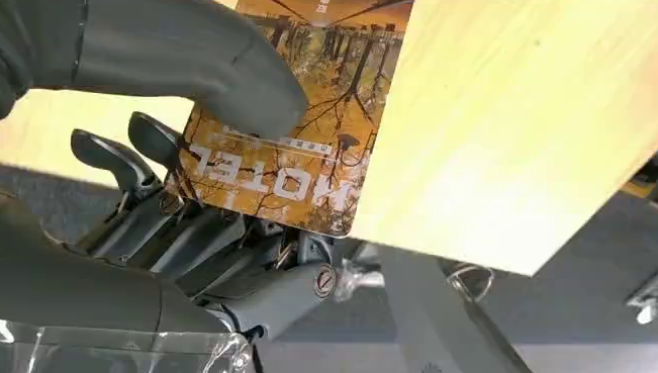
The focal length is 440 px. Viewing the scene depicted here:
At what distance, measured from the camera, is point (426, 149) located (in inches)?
13.45

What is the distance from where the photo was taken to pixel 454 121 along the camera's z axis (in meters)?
0.34

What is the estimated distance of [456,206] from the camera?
0.40 m

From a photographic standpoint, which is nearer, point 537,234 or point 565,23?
point 565,23

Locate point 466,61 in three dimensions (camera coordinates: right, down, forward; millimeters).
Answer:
(93, -86, 305)

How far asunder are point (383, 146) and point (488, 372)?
43.00 inches

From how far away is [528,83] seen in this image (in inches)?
13.43

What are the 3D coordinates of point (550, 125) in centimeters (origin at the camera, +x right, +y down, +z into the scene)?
(18.7, -5.1, 38.2)

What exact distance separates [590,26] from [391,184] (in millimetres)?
184

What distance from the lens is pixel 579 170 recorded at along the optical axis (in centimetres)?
44.0

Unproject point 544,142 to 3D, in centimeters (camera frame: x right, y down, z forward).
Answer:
(18.6, -3.9, 39.1)

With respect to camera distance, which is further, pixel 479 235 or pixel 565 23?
pixel 479 235

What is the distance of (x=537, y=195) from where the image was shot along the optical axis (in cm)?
43.7

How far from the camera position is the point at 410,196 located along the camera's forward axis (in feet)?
1.21

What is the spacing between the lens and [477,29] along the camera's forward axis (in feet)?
0.96

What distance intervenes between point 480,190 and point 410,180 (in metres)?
0.08

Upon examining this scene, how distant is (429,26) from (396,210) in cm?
15.3

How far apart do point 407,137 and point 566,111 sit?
0.15 meters

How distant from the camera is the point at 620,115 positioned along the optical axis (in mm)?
411

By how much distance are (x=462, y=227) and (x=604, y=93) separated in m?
0.16
